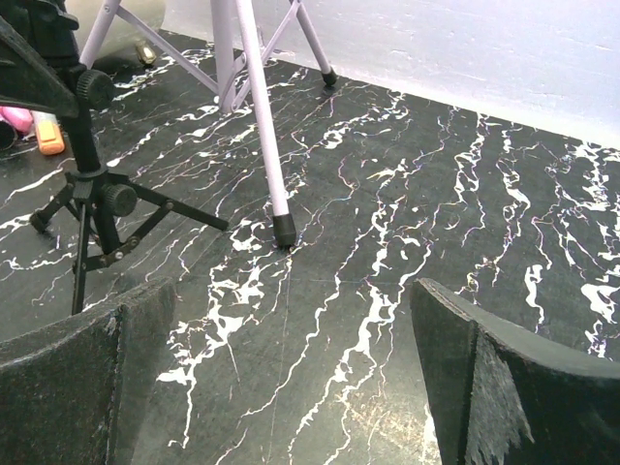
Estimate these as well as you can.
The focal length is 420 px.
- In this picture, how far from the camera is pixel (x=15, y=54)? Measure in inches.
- Approx. 8.5 inches
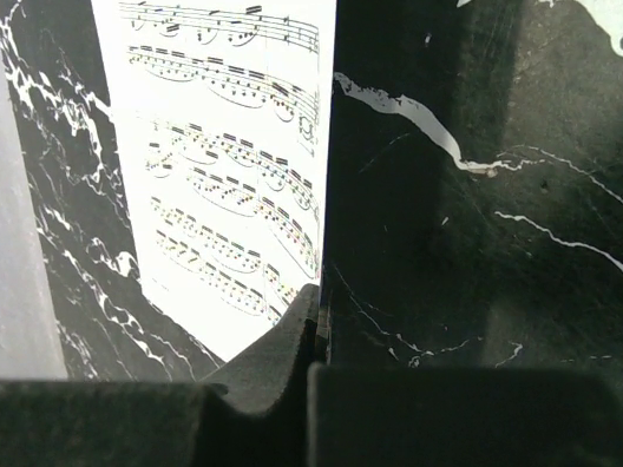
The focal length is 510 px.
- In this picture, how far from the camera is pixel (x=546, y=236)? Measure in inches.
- Approx. 4.5 inches
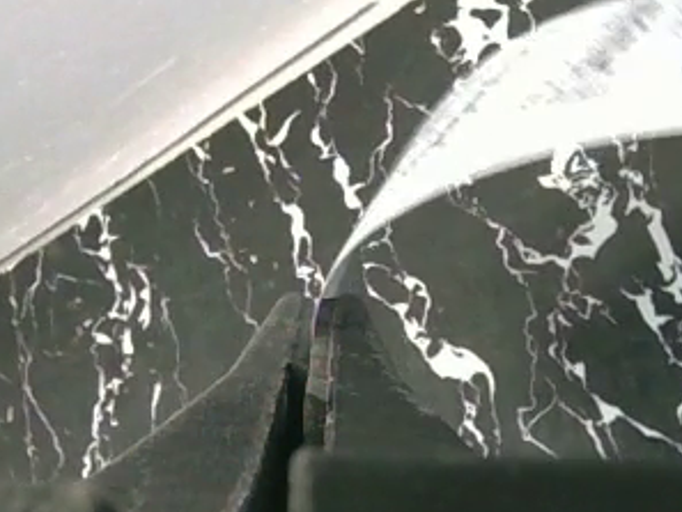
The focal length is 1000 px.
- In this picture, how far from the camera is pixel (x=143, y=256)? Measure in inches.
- Approx. 21.8 inches
